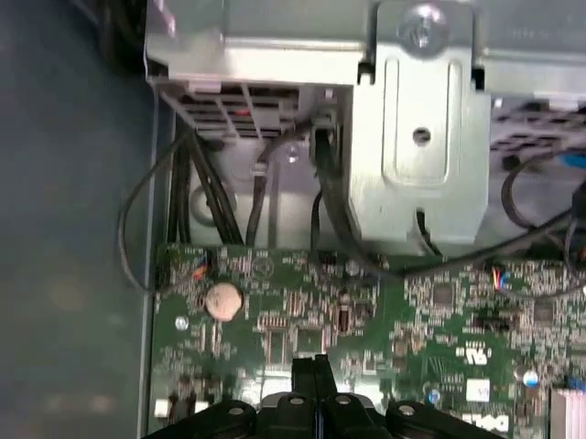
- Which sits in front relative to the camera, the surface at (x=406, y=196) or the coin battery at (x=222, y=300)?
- The surface at (x=406, y=196)
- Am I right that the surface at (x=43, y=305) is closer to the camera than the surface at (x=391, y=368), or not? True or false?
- True
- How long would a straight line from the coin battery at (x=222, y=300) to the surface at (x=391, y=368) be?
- 102 mm
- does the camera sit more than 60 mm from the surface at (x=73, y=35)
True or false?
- True
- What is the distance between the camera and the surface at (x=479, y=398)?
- 203 mm
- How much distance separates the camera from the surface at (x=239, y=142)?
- 217 mm
